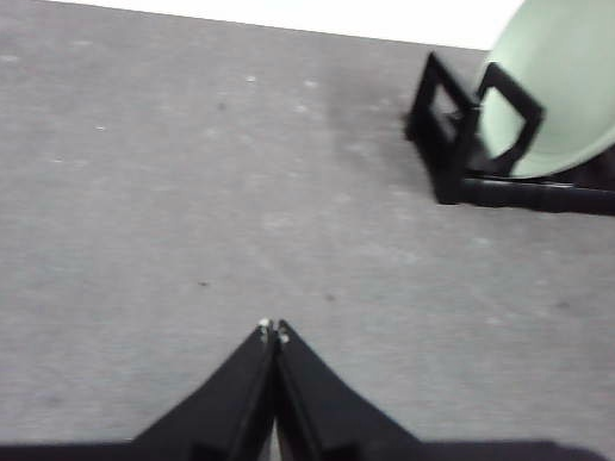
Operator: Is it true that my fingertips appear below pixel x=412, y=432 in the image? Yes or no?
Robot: no
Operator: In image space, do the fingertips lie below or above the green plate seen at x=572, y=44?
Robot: below
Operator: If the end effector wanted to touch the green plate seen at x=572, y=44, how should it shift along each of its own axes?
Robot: right: 0.245 meters, up: 0.058 meters and forward: 0.355 meters
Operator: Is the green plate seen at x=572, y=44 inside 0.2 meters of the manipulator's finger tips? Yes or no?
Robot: no
